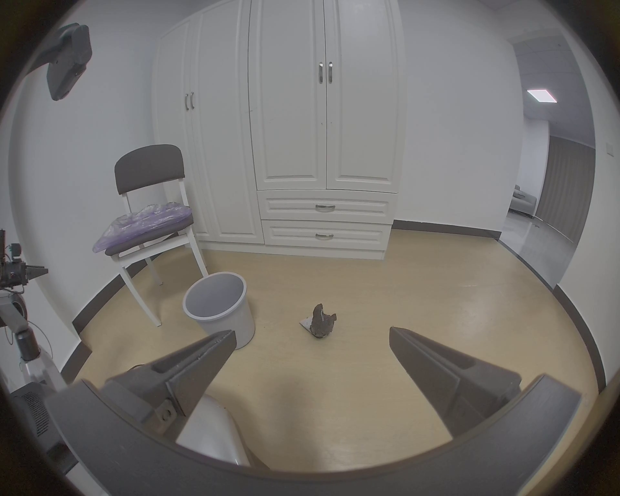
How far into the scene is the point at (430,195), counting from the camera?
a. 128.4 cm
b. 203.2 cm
a
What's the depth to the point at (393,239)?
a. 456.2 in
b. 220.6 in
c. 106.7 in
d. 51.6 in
d
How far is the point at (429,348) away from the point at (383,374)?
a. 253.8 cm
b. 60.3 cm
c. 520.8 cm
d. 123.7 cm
b
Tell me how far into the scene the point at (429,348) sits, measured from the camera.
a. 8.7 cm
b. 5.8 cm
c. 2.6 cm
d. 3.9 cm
b
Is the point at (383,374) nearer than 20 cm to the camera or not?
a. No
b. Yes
a
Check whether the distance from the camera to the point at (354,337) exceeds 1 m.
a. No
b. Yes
a
